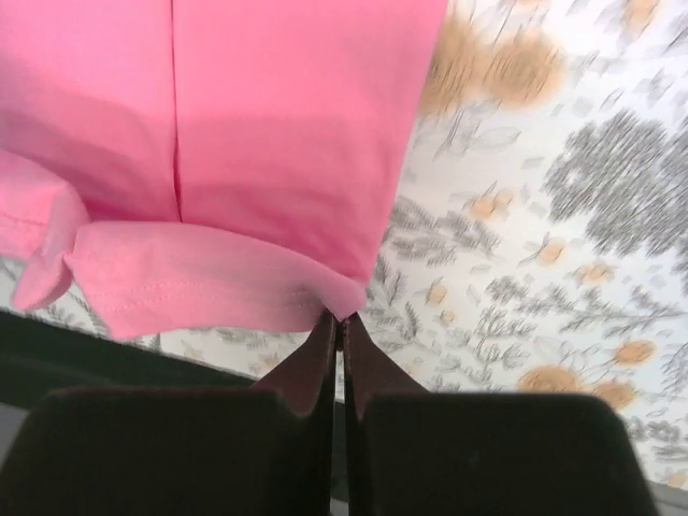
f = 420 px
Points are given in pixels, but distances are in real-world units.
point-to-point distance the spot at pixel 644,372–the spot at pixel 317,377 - 271 mm
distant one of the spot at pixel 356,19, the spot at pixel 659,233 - the spot at pixel 659,233
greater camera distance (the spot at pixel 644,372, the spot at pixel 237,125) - the spot at pixel 644,372
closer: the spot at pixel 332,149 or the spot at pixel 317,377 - the spot at pixel 317,377
